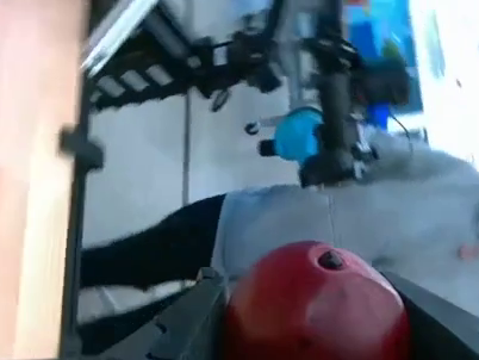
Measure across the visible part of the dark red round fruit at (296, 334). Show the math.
Actual span ≈ 3.9 cm
Opposite edges: (223, 334), (409, 334)
Apparent span = 409 - 223 = 186 px
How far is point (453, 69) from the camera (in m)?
2.530
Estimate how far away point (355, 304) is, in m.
0.076
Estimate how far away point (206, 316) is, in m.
0.078
